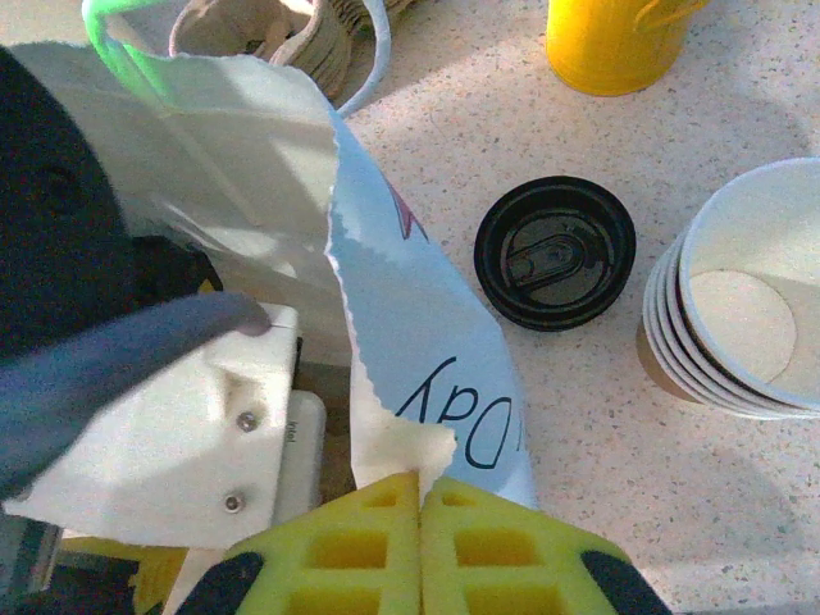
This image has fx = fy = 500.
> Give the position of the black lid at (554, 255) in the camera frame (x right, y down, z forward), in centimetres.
(8.6, -3.4, 30.2)
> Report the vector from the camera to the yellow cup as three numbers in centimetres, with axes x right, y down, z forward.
(12.2, -16.3, 30.6)
